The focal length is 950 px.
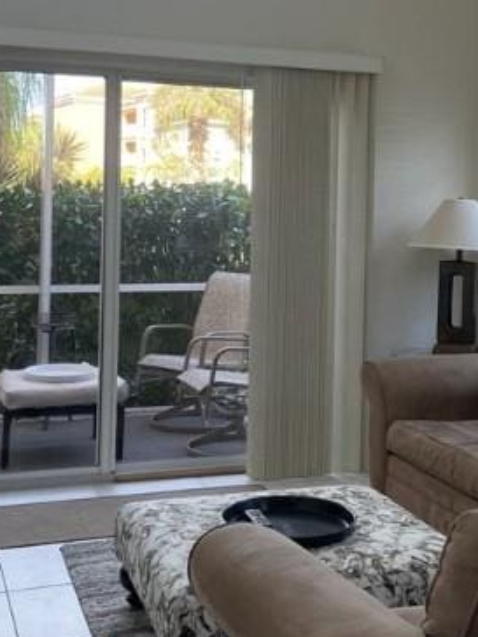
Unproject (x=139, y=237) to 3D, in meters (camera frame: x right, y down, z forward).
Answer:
(-0.51, -0.42, 4.94)

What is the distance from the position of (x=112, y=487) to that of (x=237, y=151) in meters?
1.83

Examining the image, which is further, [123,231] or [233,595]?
[123,231]

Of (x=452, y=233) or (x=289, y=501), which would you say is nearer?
(x=289, y=501)

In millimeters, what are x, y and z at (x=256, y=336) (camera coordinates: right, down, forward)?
(93, 91, 5017)

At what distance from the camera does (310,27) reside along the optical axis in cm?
499

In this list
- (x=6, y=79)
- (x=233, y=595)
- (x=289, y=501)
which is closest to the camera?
(x=233, y=595)

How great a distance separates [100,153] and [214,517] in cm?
229

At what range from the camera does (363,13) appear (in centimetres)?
507

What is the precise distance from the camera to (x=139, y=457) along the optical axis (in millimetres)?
5114

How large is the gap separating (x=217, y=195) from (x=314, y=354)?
0.99 meters

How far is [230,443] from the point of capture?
17.2 ft

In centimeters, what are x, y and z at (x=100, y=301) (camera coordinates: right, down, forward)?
(-70, -9, 490)

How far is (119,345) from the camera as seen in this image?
496cm

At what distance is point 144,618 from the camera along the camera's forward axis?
337cm

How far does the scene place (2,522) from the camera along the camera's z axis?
4.33 m

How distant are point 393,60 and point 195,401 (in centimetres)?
216

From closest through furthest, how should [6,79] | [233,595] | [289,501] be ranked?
1. [233,595]
2. [289,501]
3. [6,79]

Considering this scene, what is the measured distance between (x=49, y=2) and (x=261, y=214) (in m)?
1.49

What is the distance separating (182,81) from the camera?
4899 mm

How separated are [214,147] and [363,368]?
145 centimetres

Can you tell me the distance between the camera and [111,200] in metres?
4.84

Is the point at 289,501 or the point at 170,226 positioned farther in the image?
the point at 170,226
